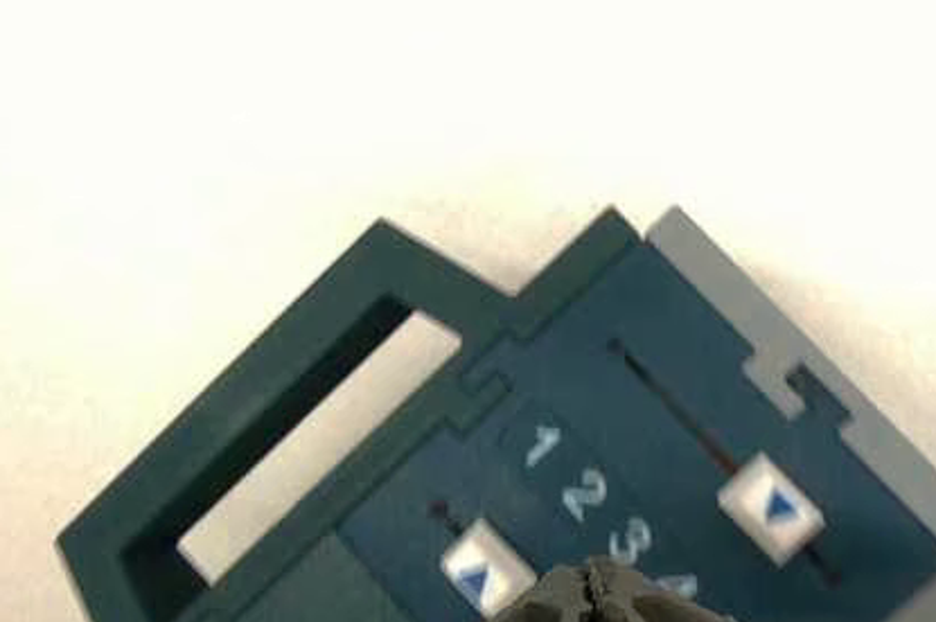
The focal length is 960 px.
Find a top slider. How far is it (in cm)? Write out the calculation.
Location: (770, 508)
Edge pixels: (737, 476), (806, 545)
Size in the image = √((806 - 737)² + (545 - 476)²) = 98 px
Real size ≈ 2.1 cm
Distance = focal length · real size / size in the image = 960 · 2.1 / 98 = 20.6 cm
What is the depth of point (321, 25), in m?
0.33
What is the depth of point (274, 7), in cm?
33.7
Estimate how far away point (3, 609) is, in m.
0.34
